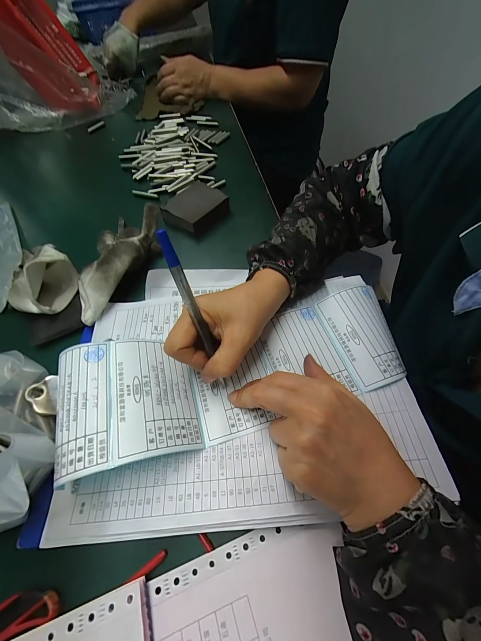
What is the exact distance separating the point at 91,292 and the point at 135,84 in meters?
0.813

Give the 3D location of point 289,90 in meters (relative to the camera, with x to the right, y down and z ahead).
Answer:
(0.110, -0.517, 0.566)

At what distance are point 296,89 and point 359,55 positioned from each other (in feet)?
0.975

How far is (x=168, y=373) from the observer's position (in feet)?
0.731

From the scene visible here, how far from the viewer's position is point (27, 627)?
15.6cm

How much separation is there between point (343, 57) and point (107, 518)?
39.05 inches

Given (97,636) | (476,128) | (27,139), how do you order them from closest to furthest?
(97,636)
(476,128)
(27,139)

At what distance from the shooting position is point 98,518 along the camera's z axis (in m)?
0.182

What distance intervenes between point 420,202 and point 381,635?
0.968ft

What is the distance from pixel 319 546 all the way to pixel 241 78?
2.744 feet

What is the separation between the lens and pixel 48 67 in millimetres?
485

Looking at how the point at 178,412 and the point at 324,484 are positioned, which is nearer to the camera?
the point at 324,484

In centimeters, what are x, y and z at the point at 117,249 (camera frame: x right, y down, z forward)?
(-14.2, -8.2, 29.1)

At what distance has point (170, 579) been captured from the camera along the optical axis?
17.1cm

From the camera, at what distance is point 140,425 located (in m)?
0.183

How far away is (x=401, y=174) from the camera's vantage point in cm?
22.5

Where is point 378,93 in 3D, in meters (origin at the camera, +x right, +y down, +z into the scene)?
(0.467, -0.768, 0.852)

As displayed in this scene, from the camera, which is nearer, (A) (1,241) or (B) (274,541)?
(B) (274,541)

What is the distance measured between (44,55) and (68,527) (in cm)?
74.6

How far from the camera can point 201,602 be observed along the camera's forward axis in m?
0.163

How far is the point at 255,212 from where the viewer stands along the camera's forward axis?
1.261ft

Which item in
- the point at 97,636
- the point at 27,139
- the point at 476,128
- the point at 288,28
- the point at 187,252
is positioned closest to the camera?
the point at 97,636

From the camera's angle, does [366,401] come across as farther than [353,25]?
No
